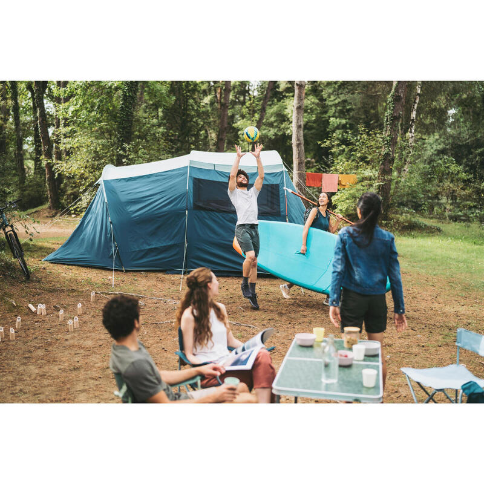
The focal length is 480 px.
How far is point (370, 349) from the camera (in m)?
2.12
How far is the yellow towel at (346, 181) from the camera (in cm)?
955.1
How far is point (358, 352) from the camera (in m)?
2.05
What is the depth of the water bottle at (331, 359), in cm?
189.1
